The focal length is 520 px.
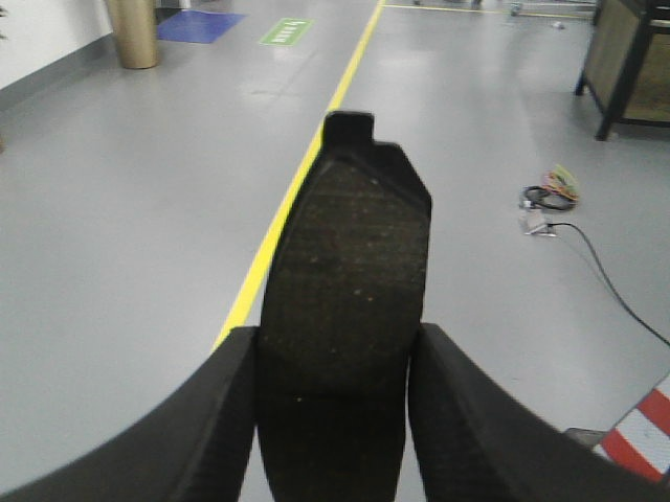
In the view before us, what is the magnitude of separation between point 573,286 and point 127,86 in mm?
2603

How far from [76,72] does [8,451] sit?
2669mm

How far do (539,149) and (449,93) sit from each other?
73.8 centimetres

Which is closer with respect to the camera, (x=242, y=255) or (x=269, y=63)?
(x=242, y=255)

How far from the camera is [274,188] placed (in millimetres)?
2114

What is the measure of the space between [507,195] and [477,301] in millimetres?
680

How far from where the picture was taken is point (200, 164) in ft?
7.46

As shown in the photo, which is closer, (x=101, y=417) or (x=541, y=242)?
(x=101, y=417)

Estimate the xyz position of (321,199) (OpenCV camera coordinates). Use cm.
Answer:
(-0.3, -0.8, 11.4)

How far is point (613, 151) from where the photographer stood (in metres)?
2.45

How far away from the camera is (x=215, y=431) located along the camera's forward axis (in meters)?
0.08

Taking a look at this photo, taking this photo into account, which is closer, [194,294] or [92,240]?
[194,294]

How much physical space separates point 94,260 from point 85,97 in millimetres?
1538

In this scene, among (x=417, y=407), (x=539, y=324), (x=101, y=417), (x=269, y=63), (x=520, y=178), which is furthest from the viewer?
(x=269, y=63)

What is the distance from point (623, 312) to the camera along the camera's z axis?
5.205ft

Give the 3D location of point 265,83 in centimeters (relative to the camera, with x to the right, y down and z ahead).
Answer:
(-40.8, -89.8, 307.3)

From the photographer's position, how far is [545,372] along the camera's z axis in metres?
1.40

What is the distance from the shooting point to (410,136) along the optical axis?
8.328 ft

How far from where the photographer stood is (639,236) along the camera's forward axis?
1903mm

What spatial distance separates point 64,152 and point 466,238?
5.964ft

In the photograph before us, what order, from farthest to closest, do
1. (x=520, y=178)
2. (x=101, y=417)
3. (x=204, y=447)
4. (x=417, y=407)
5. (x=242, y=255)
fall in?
1. (x=520, y=178)
2. (x=242, y=255)
3. (x=101, y=417)
4. (x=417, y=407)
5. (x=204, y=447)

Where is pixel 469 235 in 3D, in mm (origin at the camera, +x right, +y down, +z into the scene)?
(494, 5, 1894)

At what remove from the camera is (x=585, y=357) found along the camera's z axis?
1442mm
